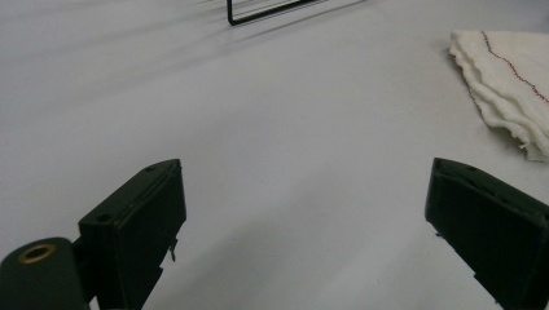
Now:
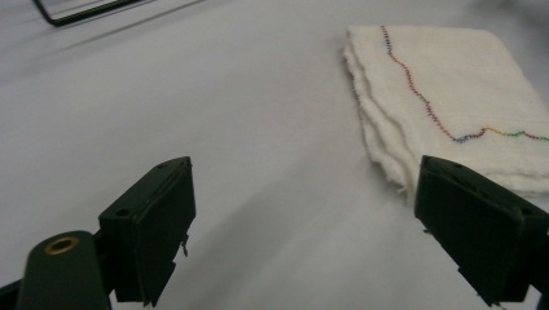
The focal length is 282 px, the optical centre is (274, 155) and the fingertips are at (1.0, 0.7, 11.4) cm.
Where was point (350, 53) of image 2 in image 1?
[457, 50]
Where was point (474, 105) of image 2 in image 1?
out of view
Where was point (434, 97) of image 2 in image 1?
[538, 82]
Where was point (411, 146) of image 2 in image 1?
[528, 114]
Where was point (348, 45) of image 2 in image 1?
[455, 45]
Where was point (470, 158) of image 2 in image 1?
out of view
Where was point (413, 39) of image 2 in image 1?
[509, 41]
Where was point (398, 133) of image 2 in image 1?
[513, 106]
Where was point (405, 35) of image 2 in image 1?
[502, 38]
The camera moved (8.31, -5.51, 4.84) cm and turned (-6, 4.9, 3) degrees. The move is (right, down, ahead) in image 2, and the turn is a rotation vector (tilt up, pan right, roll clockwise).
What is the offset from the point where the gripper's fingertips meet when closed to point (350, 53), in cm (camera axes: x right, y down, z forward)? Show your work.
Match in image 1: (457, 50)
Lens distortion: small
With the camera's turn undone = (457, 50) rotated by (6, -4.9, -3) degrees = (426, 12)
Parallax in x = 426 - 350 = 76 px
Pixels from centre = 426 - 274 = 152 px
Depth = (focal length * move right - pixels from centre * move ahead) / parallax = (282 * 8.31 - 152 * 4.84) / 76 = (2343.42 - 735.68) / 76 = 1607.74 / 76 = 21.2 cm
Right of the camera = (x - centre x) * depth / focal length = (350 - 274) * 21.2 / 282 = 5.7 cm
Down from the camera = (y - centre y) * depth / focal length = (53 - 155) * 21.2 / 282 = -7.7 cm
Offset = (right, down, depth) - fingertips = (5.7, -7.7, 21.2) - (1.0, 0.7, 11.4) = (4.7, -8.4, 9.8) cm
If I closed now, would that point be between the fingertips? no
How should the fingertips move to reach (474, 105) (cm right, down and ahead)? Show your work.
Match in image 1: out of view, so can't triangulate
Depth: about 18.9 cm
Right of the camera = (x - centre x) * depth / focal length = (474 - 274) * 18.9 / 282 = 13.4 cm
Down from the camera = (y - centre y) * depth / focal length = (105 - 155) * 18.9 / 282 = -3.4 cm
Offset = (right, down, depth) - fingertips = (13.4, -3.4, 18.9) - (1.0, 0.7, 11.4) = (12.4, -4.1, 7.5) cm
If I closed now, would that point be between the fingertips? no
